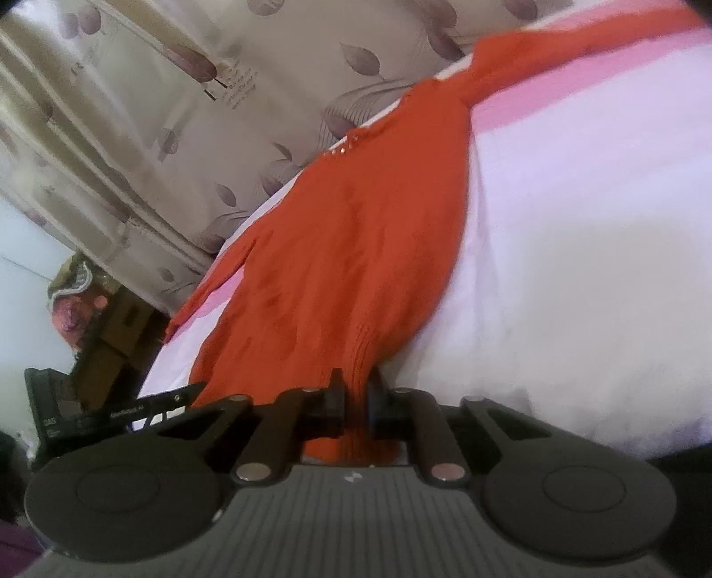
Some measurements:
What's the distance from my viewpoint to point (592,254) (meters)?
0.114 meters
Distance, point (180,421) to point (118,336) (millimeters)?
1271 millimeters
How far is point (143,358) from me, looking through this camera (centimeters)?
108.8 centimeters
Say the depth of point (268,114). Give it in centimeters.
60.5 centimeters
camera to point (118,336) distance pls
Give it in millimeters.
1022 millimeters
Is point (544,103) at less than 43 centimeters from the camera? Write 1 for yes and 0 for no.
1
